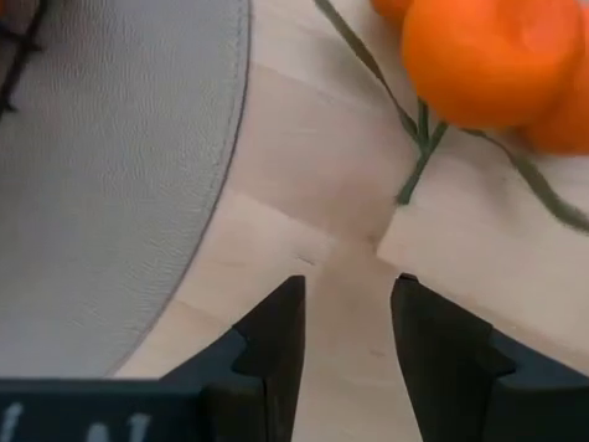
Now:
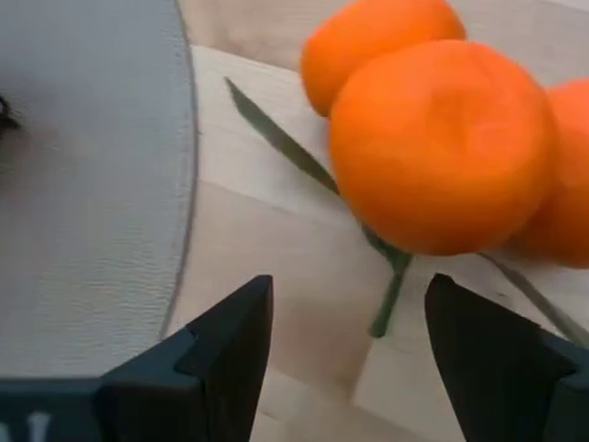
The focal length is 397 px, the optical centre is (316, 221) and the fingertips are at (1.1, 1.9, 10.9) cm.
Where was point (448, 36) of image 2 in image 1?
out of view
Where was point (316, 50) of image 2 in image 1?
out of view
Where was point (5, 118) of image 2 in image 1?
out of view
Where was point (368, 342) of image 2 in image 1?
[393, 209]
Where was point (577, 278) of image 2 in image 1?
[563, 169]
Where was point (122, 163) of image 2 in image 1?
[178, 39]
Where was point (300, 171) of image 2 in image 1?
[353, 58]
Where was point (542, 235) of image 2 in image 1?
[544, 128]
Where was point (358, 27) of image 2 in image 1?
out of view
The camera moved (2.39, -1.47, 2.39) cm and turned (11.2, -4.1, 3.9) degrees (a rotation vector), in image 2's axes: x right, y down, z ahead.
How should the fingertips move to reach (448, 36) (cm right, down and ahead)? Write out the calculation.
Same point in image 1: out of view, so can't triangulate
Depth ≈ 9.6 cm
Right of the camera = (x - centre x) * depth / focal length = (448 - 316) * 9.6 / 397 = 3.2 cm
Down from the camera = (y - centre y) * depth / focal length = (36 - 221) * 9.6 / 397 = -4.5 cm
Offset = (right, down, depth) - fingertips = (3.2, -4.5, 9.6) - (1.1, 1.9, 10.9) = (2.1, -6.4, -1.3) cm
Would closing now pinch that exact spot? no
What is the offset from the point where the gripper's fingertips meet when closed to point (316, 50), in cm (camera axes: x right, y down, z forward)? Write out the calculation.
Same point in image 1: out of view, so can't triangulate
Depth ≈ 10.3 cm
Right of the camera = (x - centre x) * depth / focal length = (316 - 316) * 10.3 / 397 = 0.0 cm
Down from the camera = (y - centre y) * depth / focal length = (50 - 221) * 10.3 / 397 = -4.4 cm
Offset = (right, down, depth) - fingertips = (0.0, -4.4, 10.3) - (1.1, 1.9, 10.9) = (-1.1, -6.3, -0.6) cm
Would closing now pinch that exact spot? no
